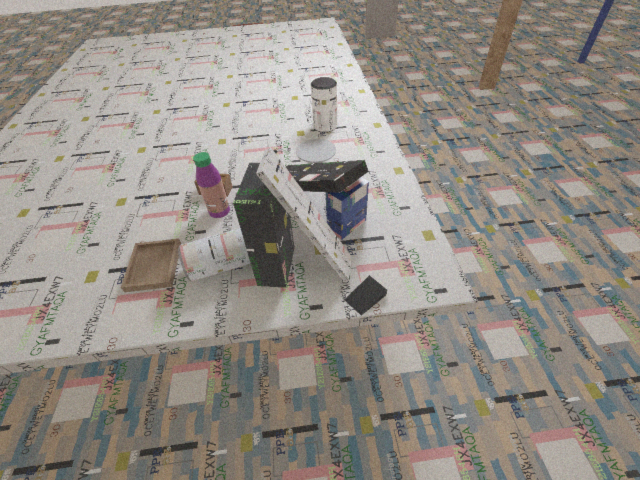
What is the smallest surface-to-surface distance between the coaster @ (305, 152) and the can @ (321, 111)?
0.035 m.

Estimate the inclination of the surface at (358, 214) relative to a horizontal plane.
90 deg.

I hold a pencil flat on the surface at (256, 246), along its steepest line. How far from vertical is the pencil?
0 deg.

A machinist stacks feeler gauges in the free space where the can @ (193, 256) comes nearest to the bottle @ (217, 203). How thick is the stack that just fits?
0.097 m.

